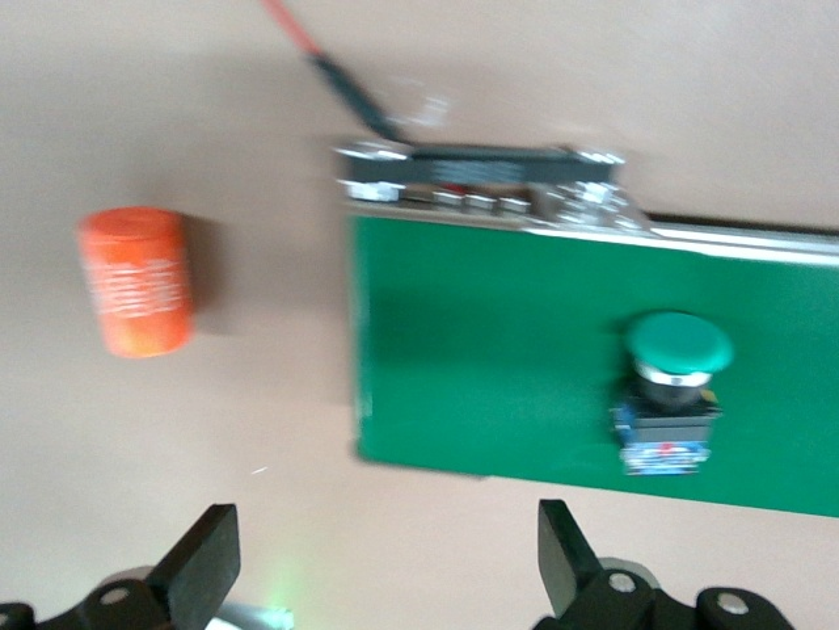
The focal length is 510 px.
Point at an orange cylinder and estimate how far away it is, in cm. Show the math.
Position in the image: (133, 246)
Edges: (127, 208), (146, 356)
Span in pixels = √((146 − 127)² + (356 − 208)²) = 149 px
Physical span ≈ 8.8 cm
Depth = focal length × physical span / span in pixels = 510 × 8.8 / 149 = 30.1 cm
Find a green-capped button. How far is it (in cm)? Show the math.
Position in the image: (674, 341)
Edges: (627, 342), (729, 342)
Span in pixels = 729 − 627 = 102 px
Physical span ≈ 4.3 cm
Depth = focal length × physical span / span in pixels = 510 × 4.3 / 102 = 21.5 cm
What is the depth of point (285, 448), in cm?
39.9
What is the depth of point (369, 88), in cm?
25.6
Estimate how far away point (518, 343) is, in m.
0.24
